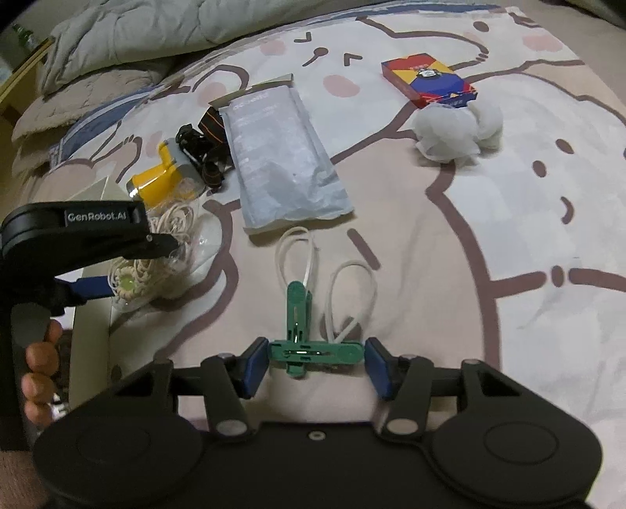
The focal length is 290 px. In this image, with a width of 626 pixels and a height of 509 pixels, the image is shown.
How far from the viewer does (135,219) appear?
0.398 ft

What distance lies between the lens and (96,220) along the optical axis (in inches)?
3.95

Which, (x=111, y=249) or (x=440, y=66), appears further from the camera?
(x=440, y=66)

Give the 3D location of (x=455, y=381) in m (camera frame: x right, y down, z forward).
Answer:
(0.044, 0.035, 0.083)

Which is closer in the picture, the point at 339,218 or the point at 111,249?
the point at 111,249

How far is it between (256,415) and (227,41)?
2.106ft

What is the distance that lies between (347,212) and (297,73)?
213mm

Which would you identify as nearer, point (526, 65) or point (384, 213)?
point (384, 213)

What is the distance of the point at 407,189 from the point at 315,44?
9.93 inches

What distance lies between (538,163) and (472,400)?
8.53 inches

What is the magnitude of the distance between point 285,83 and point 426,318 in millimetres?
217

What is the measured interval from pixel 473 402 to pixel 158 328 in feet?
0.747

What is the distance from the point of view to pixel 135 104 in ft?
1.256

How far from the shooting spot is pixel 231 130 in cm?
21.5

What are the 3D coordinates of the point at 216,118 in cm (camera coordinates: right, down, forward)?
(-9.7, -14.4, 23.4)

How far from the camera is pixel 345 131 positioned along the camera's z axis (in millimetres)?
236

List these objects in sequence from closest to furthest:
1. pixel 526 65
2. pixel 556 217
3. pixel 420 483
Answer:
pixel 420 483
pixel 556 217
pixel 526 65

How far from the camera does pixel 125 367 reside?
8.23 inches

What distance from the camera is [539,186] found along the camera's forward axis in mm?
170

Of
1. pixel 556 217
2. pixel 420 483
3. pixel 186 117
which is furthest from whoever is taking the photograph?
pixel 186 117

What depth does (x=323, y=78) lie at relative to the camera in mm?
271

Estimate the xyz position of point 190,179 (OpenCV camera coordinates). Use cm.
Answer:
(-12.0, -8.7, 24.3)

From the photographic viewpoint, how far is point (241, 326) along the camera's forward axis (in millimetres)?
191
